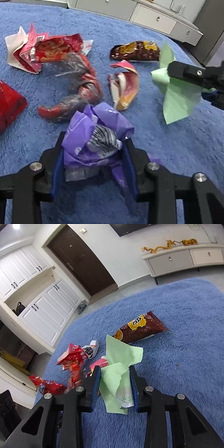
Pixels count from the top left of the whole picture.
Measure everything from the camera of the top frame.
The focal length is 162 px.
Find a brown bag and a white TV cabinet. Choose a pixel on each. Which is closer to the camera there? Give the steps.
Brown bag: pixel (137, 51), depth ≈ 25.0 cm
White TV cabinet: pixel (124, 3), depth ≈ 140.4 cm
Compare the depths: 25.0 < 140.4
Closer: brown bag
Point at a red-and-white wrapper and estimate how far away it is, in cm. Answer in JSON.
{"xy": [44, 50], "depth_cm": 16.1}
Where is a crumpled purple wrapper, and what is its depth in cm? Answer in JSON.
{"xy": [97, 124], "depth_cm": 9.6}
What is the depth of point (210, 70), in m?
0.124
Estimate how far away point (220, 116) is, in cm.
25.2
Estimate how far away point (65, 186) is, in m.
0.108
